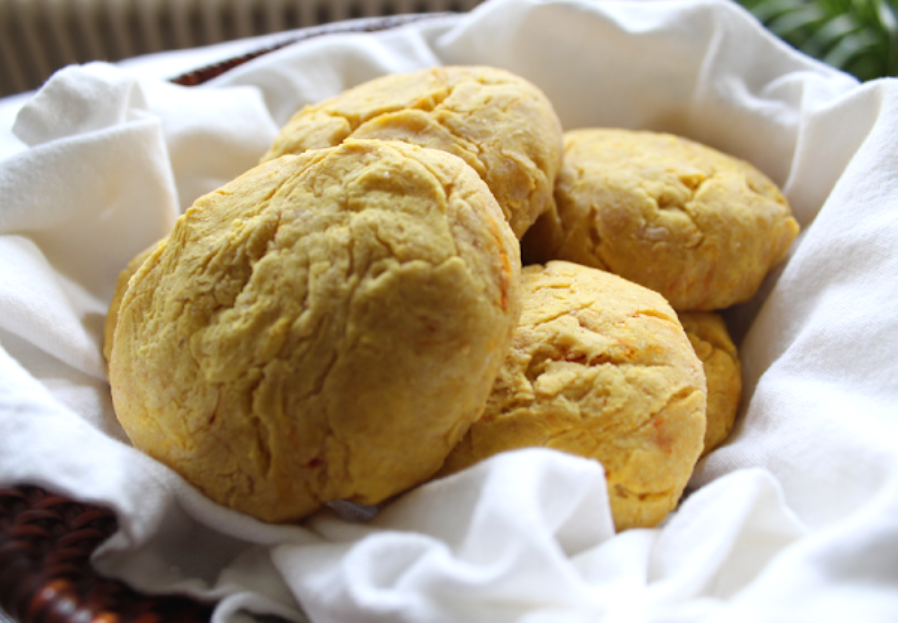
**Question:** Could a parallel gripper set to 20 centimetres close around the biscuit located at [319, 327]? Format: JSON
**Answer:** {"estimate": true}

